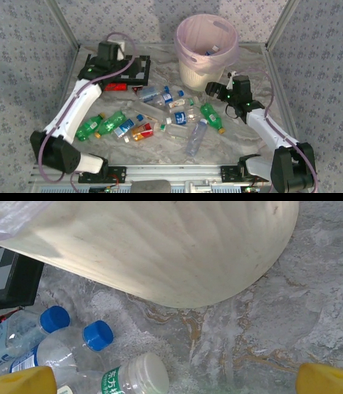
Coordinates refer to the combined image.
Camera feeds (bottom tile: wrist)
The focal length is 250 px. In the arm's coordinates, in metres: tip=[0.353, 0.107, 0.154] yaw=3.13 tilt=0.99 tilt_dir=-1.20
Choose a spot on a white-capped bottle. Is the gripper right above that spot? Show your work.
White-capped bottle: at (144, 378)
Spot straight below the gripper: (256, 388)
Gap right in the picture ≈ -0.080 m
Gap up in the picture ≈ 0.009 m
Picture right, in the arm's axes = (cos(yaw), sin(yaw)) = (cos(3.13), sin(3.13)) = (-1.000, 0.012)
Picture up, in the arm's axes = (-sin(yaw), cos(yaw)) = (-0.012, -1.000)
Move = gap right × picture right + gap up × picture up = -0.080 × (-1.000, 0.012) + 0.009 × (-0.012, -1.000) = (0.080, -0.010) m
Target = tip + move = (0.353, 0.107) + (0.080, -0.010) = (0.433, 0.097) m
Distance to move = √(0.080² + (-0.010)²) = 0.081 m
Lined up (within 0.02 m)? 0.081 ≥ 0.02, so no
